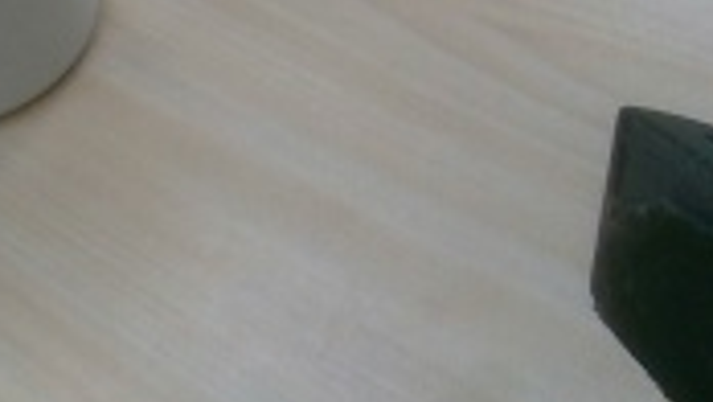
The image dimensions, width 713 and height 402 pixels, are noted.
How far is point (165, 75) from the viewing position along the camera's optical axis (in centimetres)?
22.1

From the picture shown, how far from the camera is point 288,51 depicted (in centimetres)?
22.3

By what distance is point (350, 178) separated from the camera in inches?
8.00

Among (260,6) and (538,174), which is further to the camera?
(260,6)

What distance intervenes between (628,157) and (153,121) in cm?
14.0

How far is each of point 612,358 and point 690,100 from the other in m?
0.064

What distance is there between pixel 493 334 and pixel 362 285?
0.027 metres

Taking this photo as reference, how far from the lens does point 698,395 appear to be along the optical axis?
91mm

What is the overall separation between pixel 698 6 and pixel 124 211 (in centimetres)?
14.3

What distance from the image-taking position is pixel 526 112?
0.210 metres

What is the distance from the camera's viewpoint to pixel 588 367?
0.591 ft

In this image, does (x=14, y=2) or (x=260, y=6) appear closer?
(x=14, y=2)

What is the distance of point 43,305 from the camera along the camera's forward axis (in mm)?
190

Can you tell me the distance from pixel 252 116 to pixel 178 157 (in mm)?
20

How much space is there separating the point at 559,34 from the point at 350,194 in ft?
0.215

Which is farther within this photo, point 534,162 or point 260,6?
point 260,6

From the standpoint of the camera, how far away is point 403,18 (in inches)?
8.93

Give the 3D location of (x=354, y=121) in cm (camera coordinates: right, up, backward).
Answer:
(-0.1, 1.9, -21.1)

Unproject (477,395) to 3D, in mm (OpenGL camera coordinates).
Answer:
(21, -36, -178)

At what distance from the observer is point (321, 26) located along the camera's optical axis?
0.227 meters

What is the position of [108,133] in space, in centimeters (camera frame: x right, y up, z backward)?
(-6.1, 1.6, -21.3)
